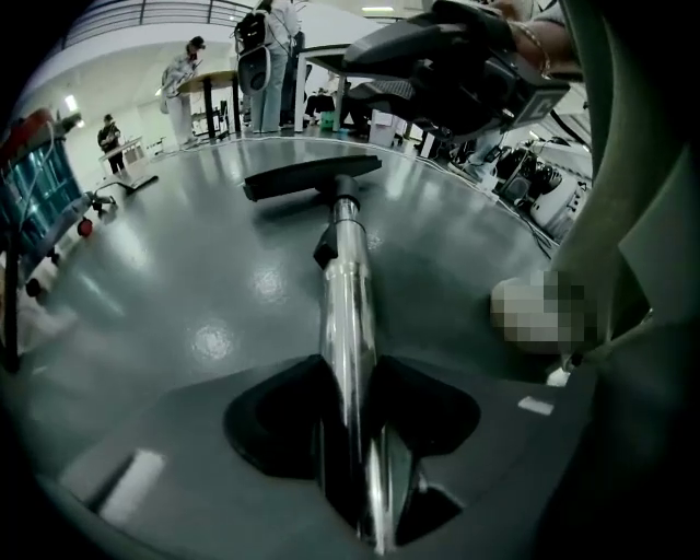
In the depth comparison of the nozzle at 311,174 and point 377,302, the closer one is point 377,302.
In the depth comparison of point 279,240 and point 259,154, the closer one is point 279,240.
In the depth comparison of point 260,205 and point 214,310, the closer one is point 214,310.
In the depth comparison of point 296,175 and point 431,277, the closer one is point 431,277.
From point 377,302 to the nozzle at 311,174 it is 20.6cm.
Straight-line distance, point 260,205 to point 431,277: 25.9cm.
